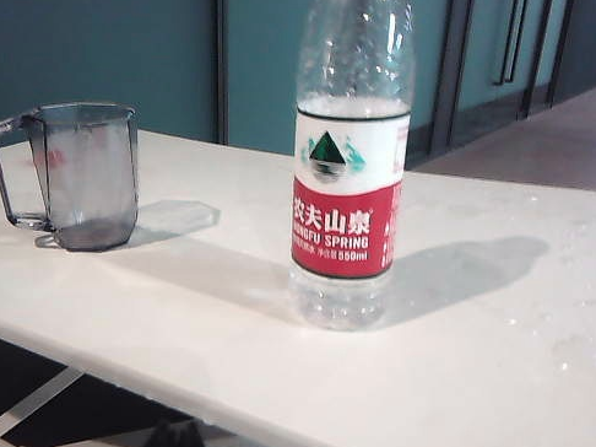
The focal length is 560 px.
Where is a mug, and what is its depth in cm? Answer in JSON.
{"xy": [84, 174], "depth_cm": 40.4}
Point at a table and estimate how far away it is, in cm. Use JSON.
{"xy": [524, 342], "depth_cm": 32.4}
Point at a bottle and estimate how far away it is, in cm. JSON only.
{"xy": [351, 144], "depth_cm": 28.6}
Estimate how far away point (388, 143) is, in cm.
28.8
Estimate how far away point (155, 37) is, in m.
1.78
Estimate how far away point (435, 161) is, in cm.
336.8
